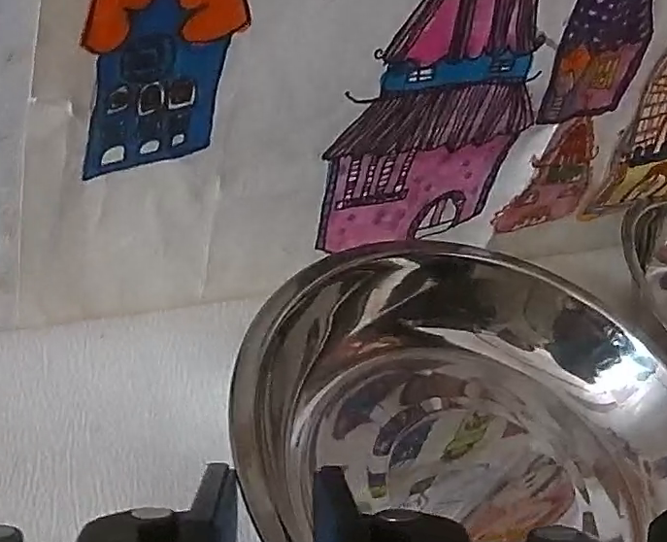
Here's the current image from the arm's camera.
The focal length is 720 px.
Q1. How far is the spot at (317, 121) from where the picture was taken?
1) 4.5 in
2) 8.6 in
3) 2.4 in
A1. 2)

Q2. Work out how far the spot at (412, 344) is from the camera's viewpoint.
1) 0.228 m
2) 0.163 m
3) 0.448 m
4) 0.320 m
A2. 1)

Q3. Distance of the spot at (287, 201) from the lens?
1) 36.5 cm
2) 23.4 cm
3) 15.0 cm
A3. 2)

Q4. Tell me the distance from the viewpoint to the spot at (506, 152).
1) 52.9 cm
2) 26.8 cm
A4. 2)

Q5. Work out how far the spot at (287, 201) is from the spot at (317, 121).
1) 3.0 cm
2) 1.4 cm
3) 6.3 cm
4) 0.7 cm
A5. 1)

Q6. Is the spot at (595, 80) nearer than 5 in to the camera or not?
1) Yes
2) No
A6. 2)

